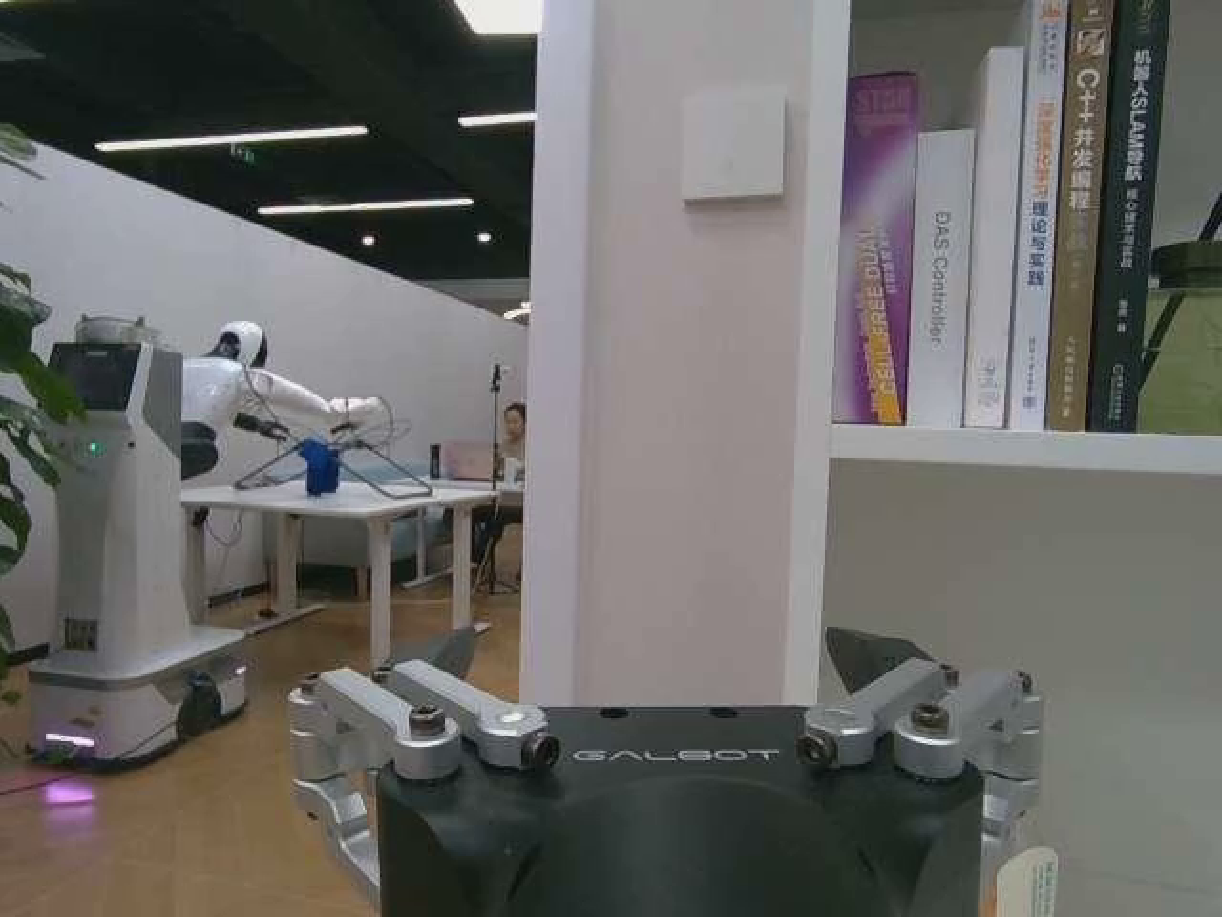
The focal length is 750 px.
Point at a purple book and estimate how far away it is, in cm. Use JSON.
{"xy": [884, 106], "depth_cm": 43.3}
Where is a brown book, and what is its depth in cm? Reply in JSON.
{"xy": [1083, 138], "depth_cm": 40.2}
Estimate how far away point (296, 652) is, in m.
3.32
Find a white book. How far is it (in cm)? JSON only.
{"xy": [944, 151], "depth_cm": 42.6}
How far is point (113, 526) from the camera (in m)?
2.19
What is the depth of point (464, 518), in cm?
351.2
